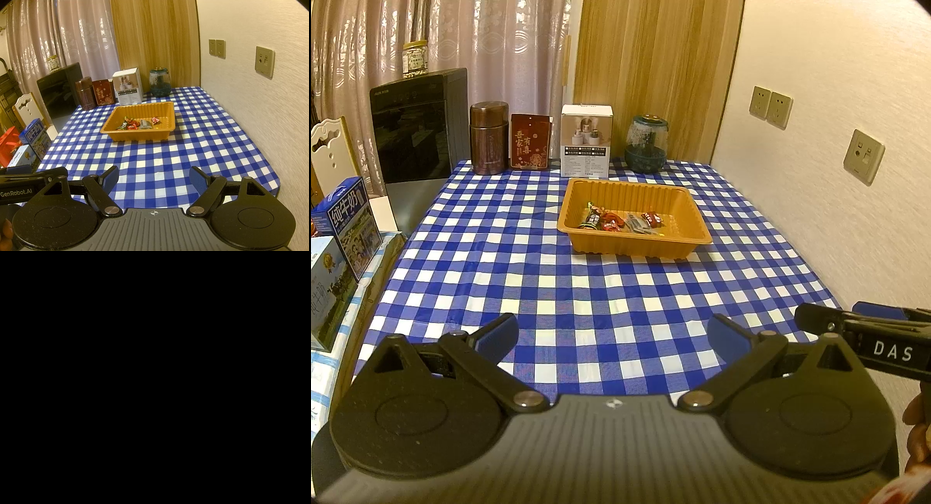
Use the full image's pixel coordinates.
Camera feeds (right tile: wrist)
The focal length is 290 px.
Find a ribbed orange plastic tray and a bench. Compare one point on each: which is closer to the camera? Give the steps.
Ribbed orange plastic tray: at (693, 241), depth: about 49.4 cm
Bench: at (583, 303), depth: about 43.8 cm
Comparison: 43.8 < 49.4
Answer: bench
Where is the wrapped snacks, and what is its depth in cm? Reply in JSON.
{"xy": [621, 222], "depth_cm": 61.0}
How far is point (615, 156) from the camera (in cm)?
91.5
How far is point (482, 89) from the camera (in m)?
1.372
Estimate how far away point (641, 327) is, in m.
0.408
